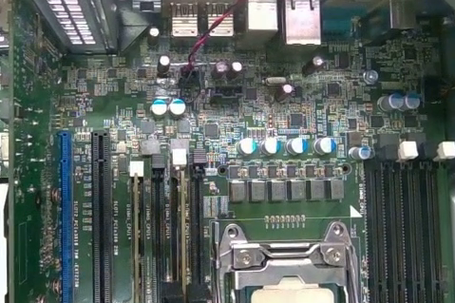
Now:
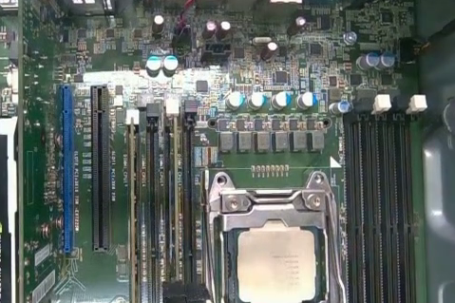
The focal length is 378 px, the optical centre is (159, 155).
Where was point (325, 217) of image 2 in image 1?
[345, 272]
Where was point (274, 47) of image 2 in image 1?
[290, 89]
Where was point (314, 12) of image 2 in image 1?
[332, 49]
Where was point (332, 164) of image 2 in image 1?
[353, 214]
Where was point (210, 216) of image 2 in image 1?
[220, 271]
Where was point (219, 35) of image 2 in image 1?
[230, 75]
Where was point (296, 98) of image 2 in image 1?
[313, 142]
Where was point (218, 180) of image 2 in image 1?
[229, 232]
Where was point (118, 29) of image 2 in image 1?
[120, 69]
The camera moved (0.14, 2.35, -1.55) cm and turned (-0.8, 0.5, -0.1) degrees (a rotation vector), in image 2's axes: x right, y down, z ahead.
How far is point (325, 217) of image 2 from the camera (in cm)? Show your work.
In image 1: (345, 272)
Lens distortion: small
Without the rotation = (345, 272) rotated by (0.8, -0.5, 0.1) degrees = (340, 266)
Shift in y = 266 - 217 = 49 px
Pixels from centre = 266 - 155 = 111 px
Depth = (focal length * move down - pixels from centre * move ahead) / shift = (378 * 2.35 - 111 * (-1.55)) / 49 = (888.3 - (-172.05)) / 49 = 1060.35 / 49 = 21.6 cm
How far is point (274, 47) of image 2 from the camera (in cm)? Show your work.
In image 1: (290, 89)
Lens distortion: small
Without the rotation = (290, 89) rotated by (0.8, -0.5, 0.1) degrees = (287, 84)
Shift in y = 84 - 47 = 37 px
Pixels from centre = 84 - 155 = -71 px
Depth = (focal length * move down - pixels from centre * move ahead) / shift = (378 * 2.35 - (-71) * (-1.55)) / 37 = (888.3 - 110.05) / 37 = 778.25 / 37 = 21.0 cm
